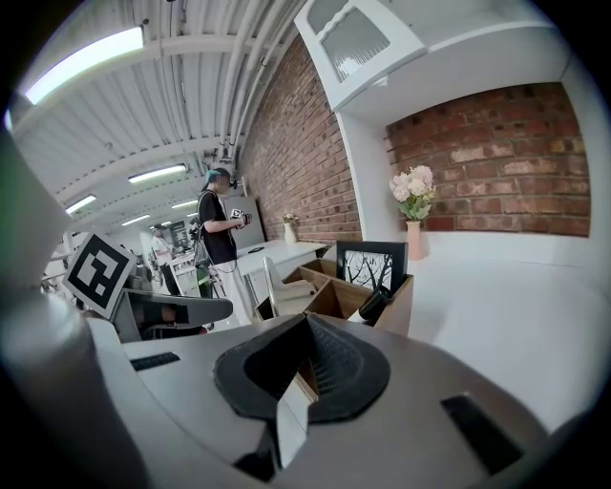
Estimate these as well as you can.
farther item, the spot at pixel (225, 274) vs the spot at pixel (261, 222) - the spot at pixel (261, 222)
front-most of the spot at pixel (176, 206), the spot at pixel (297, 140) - the spot at pixel (297, 140)
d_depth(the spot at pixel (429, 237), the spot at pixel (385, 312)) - 30.9 centimeters
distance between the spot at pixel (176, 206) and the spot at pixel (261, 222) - 309.0 centimeters
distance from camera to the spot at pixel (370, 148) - 41.1 centimeters
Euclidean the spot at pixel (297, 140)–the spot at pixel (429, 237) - 112.0 centimeters
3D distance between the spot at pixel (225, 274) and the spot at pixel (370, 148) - 130.0 centimeters
